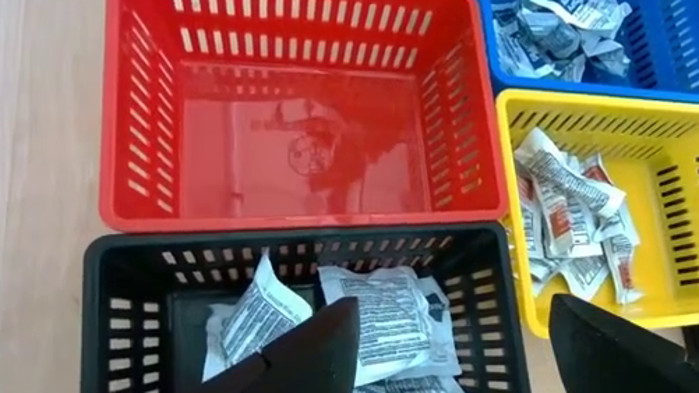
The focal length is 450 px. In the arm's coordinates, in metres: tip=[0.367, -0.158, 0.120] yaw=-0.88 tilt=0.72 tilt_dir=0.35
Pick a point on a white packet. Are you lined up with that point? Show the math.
White packet: at (394, 307)
Where the gripper would land if lowered straight down: (376, 341)
Gap right in the picture ~ 0.009 m
Gap up in the picture ~ 0.015 m
Picture right, in the arm's axes = (cos(yaw), sin(yaw)) = (cos(-0.88), sin(-0.88)) = (0.637, -0.771)
Picture up, in the arm's axes = (-sin(yaw), cos(yaw)) = (0.771, 0.637)
Move = gap right * picture right + gap up * picture up = 0.009 * (0.637, -0.771) + 0.015 * (0.771, 0.637) = (0.017, 0.003) m
New position = tip + move = (0.367, -0.158) + (0.017, 0.003) = (0.384, -0.155) m
Distance to move = sqrt(0.017**2 + 0.003**2) = 0.017 m
Lined up (within 0.02 m)? 0.017 < 0.02, so yes
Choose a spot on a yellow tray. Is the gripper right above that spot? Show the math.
Yellow tray: at (673, 147)
Where the gripper would land if lowered straight down: (376, 341)
Gap right in the picture ~ 0.182 m
Gap up in the picture ~ 0.121 m
Picture right, in the arm's axes = (cos(yaw), sin(yaw)) = (cos(-0.88), sin(-0.88)) = (0.637, -0.771)
Picture up, in the arm's axes = (-sin(yaw), cos(yaw)) = (0.771, 0.637)
Move = gap right * picture right + gap up * picture up = 0.182 * (0.637, -0.771) + 0.121 * (0.771, 0.637) = (0.209, -0.063) m
New position = tip + move = (0.367, -0.158) + (0.209, -0.063) = (0.576, -0.221) m
Distance to move = sqrt(0.209**2 + (-0.063)**2) = 0.218 m
Lined up (within 0.02 m)? 0.218 >= 0.02, so no
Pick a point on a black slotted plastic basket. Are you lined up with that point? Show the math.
Black slotted plastic basket: at (158, 275)
Where the gripper would land if lowered straight down: (376, 341)
Gap right in the picture ~ -0.086 m
Gap up in the picture ~ 0.023 m
Picture right, in the arm's axes = (cos(yaw), sin(yaw)) = (cos(-0.88), sin(-0.88)) = (0.637, -0.771)
Picture up, in the arm's axes = (-sin(yaw), cos(yaw)) = (0.771, 0.637)
Move = gap right * picture right + gap up * picture up = -0.086 * (0.637, -0.771) + 0.023 * (0.771, 0.637) = (-0.037, 0.081) m
New position = tip + move = (0.367, -0.158) + (-0.037, 0.081) = (0.330, -0.077) m
Distance to move = sqrt((-0.037)**2 + 0.081**2) = 0.089 m
Lined up (within 0.02 m)? 0.089 >= 0.02, so no
